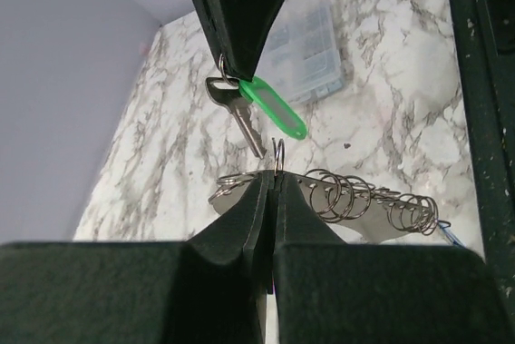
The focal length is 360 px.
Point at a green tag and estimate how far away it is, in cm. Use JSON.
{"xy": [257, 91], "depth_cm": 19.0}
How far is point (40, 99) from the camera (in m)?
0.682
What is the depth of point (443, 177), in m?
0.369
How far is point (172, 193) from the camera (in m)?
0.585
